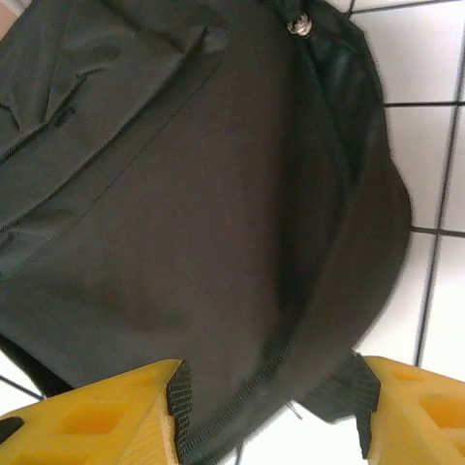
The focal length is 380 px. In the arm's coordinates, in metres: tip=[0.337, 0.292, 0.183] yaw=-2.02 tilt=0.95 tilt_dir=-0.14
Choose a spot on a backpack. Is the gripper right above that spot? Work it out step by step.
Backpack: pixel (178, 186)
Where the gripper would land: (379, 394)
Gap right in the image ≈ -0.084 m
Gap up in the image ≈ 0.113 m
Image right, in the arm's axes = (cos(yaw), sin(yaw)) = (cos(-2.02), sin(-2.02)) = (-0.434, -0.901)
Image up, in the arm's axes = (-sin(yaw), cos(yaw)) = (0.901, -0.434)
Move = gap right × image right + gap up × image up = -0.084 × (-0.434, -0.901) + 0.113 × (0.901, -0.434) = (0.138, 0.027) m
New position = tip + move = (0.337, 0.292) + (0.138, 0.027) = (0.475, 0.319) m
Distance to move = √(0.138² + 0.027²) = 0.141 m
Lined up (within 0.02 m)? 0.141 ≥ 0.02, so no
